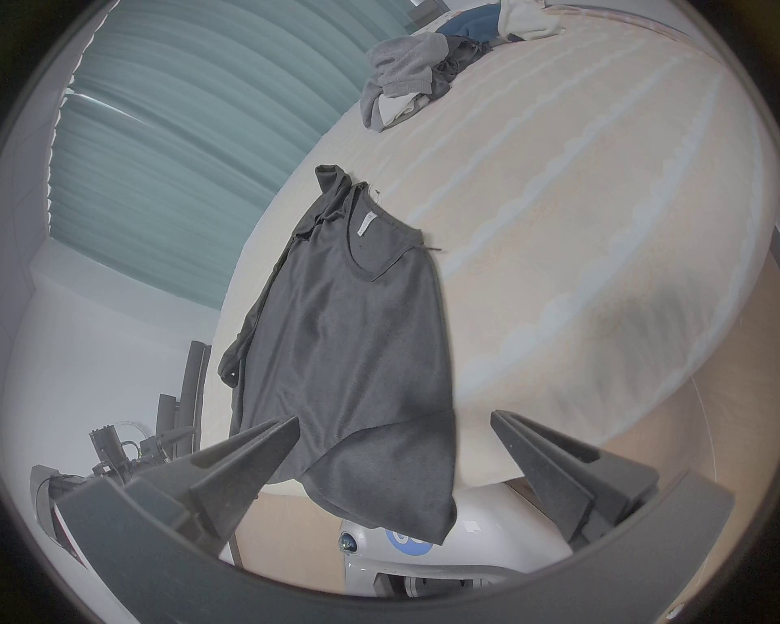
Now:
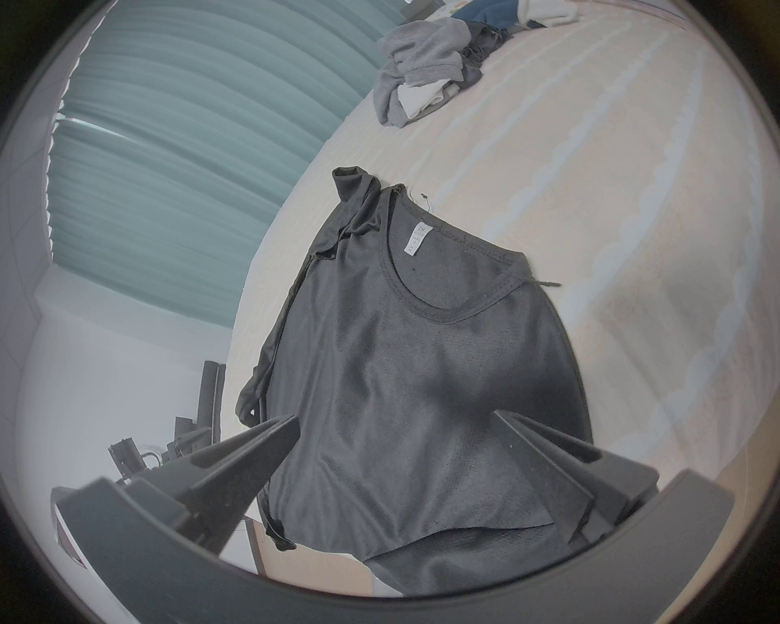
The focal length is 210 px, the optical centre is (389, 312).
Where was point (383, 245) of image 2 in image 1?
[345, 229]
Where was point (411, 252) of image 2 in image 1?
[360, 234]
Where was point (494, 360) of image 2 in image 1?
[393, 302]
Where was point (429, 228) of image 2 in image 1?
[374, 216]
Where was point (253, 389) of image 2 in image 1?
[235, 351]
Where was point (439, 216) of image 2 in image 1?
[383, 207]
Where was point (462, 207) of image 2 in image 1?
[399, 200]
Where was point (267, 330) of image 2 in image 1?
[252, 303]
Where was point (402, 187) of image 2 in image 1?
[365, 184]
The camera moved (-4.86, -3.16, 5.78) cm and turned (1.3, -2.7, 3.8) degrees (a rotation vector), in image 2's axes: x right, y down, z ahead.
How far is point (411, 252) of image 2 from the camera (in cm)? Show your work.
Match in image 1: (360, 234)
Lens distortion: small
Without the rotation = (360, 234) rotated by (-1.3, 2.7, -3.8) degrees = (365, 242)
Disparity in x = 365 - 411 = -46 px
Pixels from centre = 365 - 389 = -24 px
Depth = (focal length * move right - pixels from centre * move ahead) / disparity = (210 * (-4.86) - (-24) * 5.78) / (-46) = (-1020.6 - (-138.72)) / (-46) = -881.88 / (-46) = 19.2 cm
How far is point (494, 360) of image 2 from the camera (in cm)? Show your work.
Match in image 1: (393, 302)
Lens distortion: too large to triangulate
Estimated depth ~ 11.0 cm
